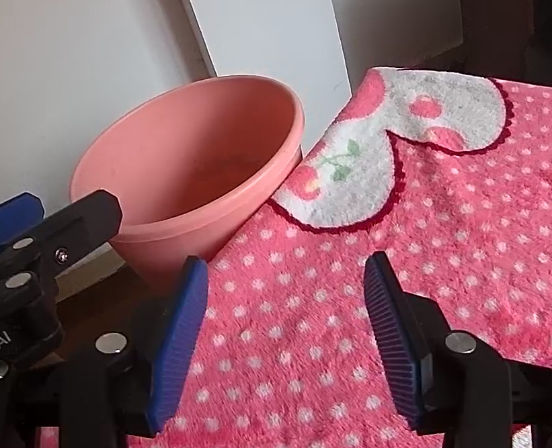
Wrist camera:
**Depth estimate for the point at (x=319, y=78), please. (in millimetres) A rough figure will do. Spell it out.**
Eight hundred forty-four millimetres.

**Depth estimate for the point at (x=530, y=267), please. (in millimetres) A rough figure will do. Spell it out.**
Two hundred ten millimetres.

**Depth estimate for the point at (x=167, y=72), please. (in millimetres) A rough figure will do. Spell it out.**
Eight hundred sixteen millimetres.

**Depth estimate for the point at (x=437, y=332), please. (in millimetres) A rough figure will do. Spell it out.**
Eighty-six millimetres.

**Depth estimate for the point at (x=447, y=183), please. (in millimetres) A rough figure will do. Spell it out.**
Two hundred seventy-one millimetres.

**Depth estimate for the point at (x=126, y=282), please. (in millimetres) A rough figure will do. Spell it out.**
Nine hundred ninety-five millimetres.

